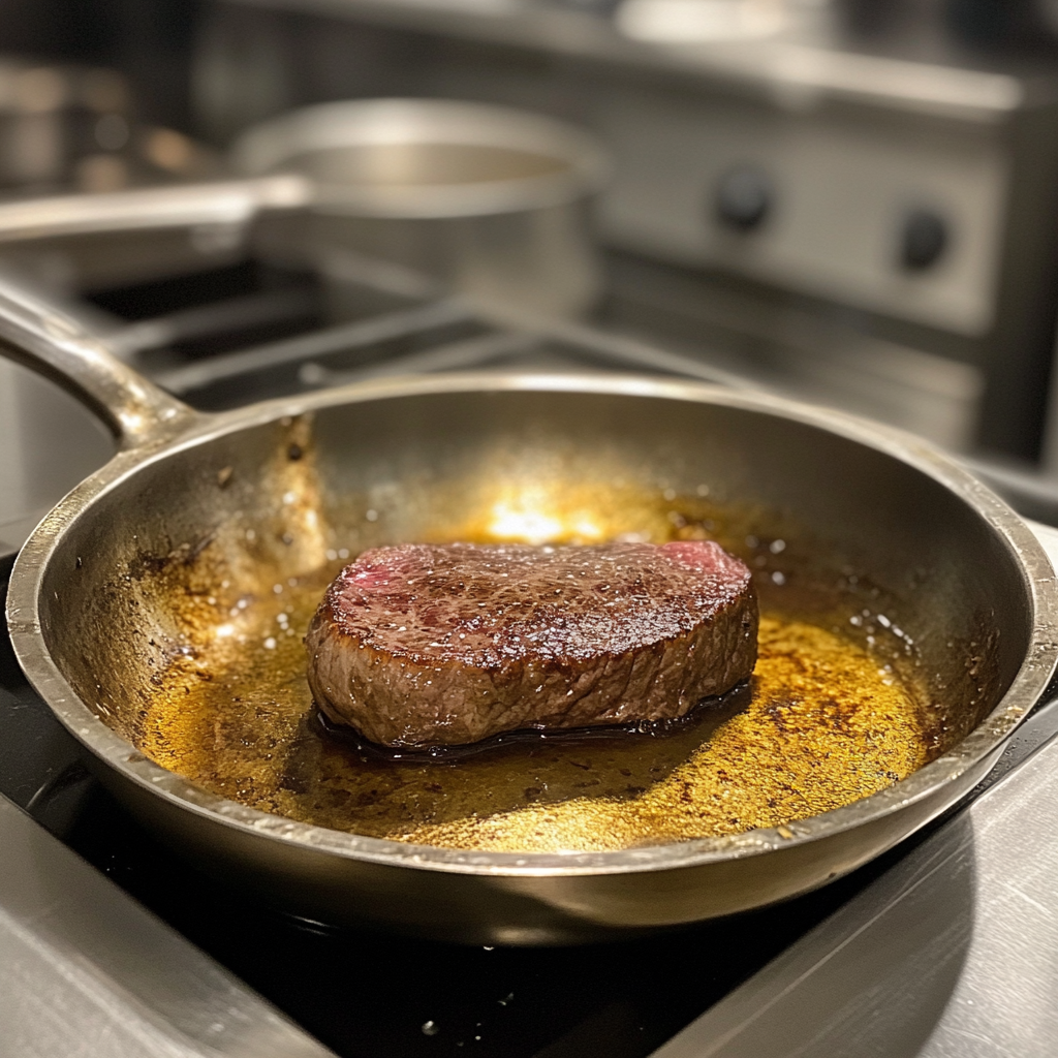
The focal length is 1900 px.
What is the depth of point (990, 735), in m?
0.551
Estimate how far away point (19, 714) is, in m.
0.629
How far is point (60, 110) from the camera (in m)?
1.647
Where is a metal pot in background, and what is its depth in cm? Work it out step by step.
Pixel: (442, 194)
Edges: (236, 144), (588, 229)
Size in pixels = √((588 - 236)² + (229 - 144)²) = 362 px
Real size ≈ 20.7 cm
Depth = focal length × real size / size in pixels = 1900 × 20.7 / 362 = 108.6 cm
